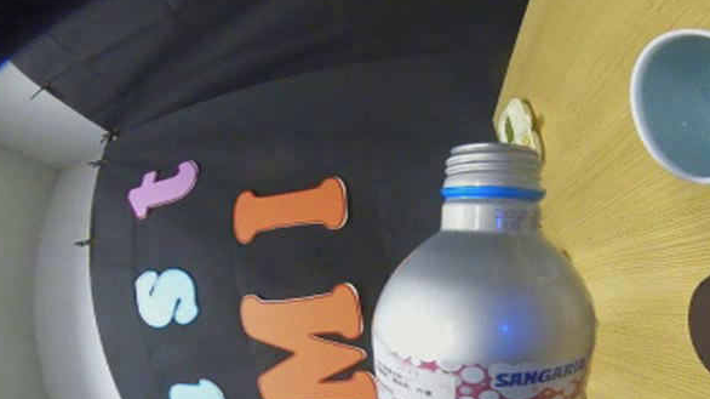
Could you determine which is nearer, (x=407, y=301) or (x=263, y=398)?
(x=407, y=301)

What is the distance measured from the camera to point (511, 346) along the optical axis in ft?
0.258

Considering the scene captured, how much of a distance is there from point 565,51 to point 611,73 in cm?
9.1

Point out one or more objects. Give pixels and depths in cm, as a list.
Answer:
- bottle [484,335]: 8.1 cm

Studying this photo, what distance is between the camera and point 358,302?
751 millimetres

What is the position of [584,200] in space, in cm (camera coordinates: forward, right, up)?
(33.8, 21.6, 0.9)

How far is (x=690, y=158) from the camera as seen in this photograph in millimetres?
102

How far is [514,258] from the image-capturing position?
0.091 meters

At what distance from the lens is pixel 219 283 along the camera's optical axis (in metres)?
0.823

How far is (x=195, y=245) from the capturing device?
2.812 ft

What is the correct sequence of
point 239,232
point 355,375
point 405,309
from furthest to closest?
point 239,232
point 355,375
point 405,309

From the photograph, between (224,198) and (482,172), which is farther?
(224,198)

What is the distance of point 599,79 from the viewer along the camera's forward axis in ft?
0.886

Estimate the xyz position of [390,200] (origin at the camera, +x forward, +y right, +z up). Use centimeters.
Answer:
(78.7, 7.0, -0.3)

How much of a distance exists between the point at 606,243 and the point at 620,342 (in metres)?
0.106

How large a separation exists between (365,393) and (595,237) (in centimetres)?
59.8

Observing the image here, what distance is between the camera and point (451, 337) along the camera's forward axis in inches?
3.30

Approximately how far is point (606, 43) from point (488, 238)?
26.4 cm
